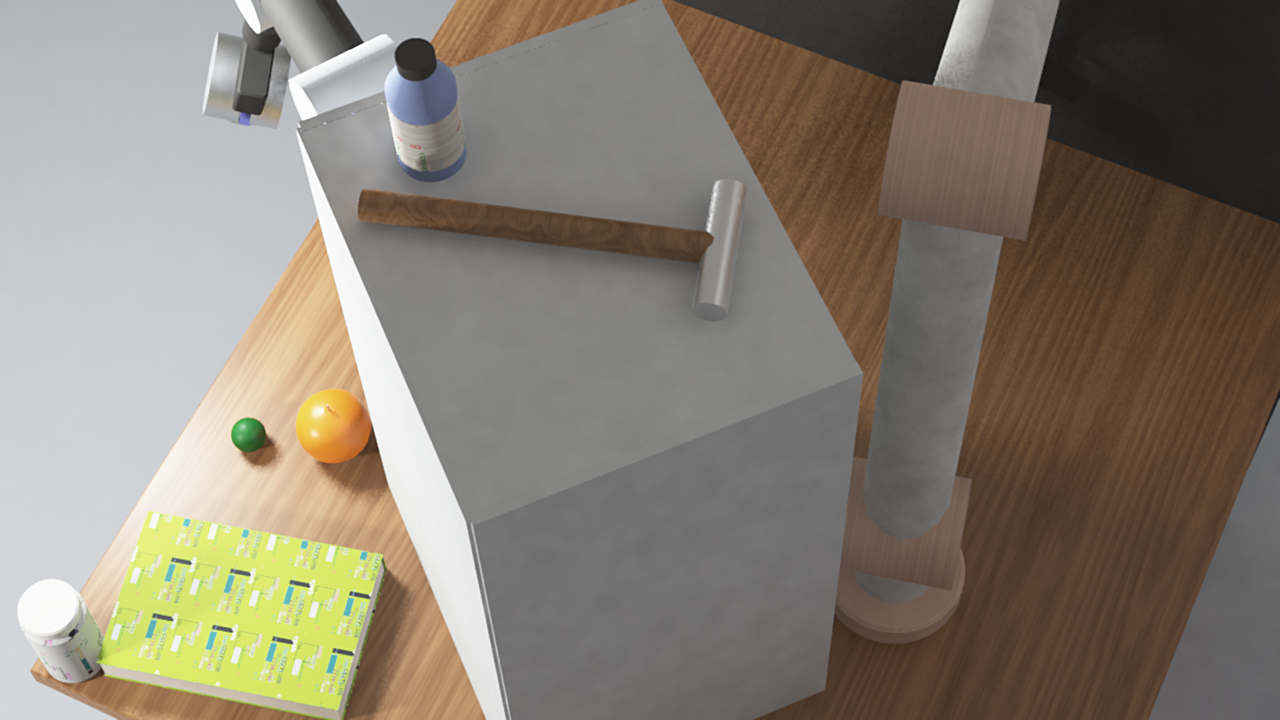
depth to pixel x=138, y=580 ... 2.4 meters.
the ball at x=248, y=434 depth estimate ... 2.4 meters.
the book at x=243, y=616 rearward offset from the bottle at x=425, y=113 ... 0.6 meters.
pixel x=1179, y=381 camera distance ... 2.5 meters.
camera-to-pixel x=201, y=620 distance ... 2.3 meters.
pixel x=232, y=631 or the hammer at x=588, y=233 farther away ... Pixel x=232, y=631.
